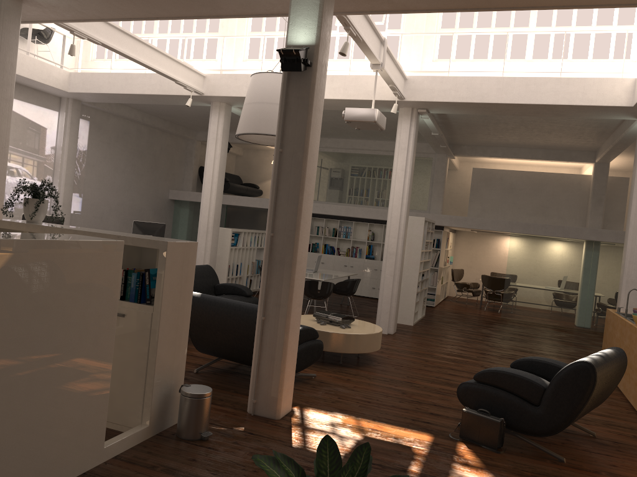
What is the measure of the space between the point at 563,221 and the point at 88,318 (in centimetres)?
1621

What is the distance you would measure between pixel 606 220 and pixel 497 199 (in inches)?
128

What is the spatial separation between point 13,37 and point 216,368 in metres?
5.57

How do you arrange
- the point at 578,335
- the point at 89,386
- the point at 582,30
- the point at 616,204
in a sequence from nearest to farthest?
the point at 89,386 → the point at 582,30 → the point at 578,335 → the point at 616,204

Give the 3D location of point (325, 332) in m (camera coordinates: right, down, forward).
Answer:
(0.11, 1.49, 8.72)

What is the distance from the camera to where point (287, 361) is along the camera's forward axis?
6220 mm

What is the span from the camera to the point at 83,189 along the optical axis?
16401 mm

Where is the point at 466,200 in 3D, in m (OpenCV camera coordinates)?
(5.83, -1.48, 21.68)

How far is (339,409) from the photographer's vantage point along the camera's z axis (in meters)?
6.76

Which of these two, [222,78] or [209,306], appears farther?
[222,78]

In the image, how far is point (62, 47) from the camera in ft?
46.4

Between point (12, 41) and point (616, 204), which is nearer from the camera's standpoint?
point (12, 41)

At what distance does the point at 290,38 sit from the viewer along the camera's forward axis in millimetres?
6173

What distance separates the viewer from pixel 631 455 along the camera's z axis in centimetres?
624

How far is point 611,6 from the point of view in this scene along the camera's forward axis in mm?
6119

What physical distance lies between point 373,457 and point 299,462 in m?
0.78

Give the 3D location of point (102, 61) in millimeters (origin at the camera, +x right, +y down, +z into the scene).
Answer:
(-5966, -4898, 15269)

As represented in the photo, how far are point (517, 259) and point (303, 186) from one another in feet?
40.9

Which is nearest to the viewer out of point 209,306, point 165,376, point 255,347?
point 165,376

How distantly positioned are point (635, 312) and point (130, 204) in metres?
15.1

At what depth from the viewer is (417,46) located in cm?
1235

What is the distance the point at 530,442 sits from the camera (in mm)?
6026

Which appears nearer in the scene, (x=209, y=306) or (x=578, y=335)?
(x=209, y=306)
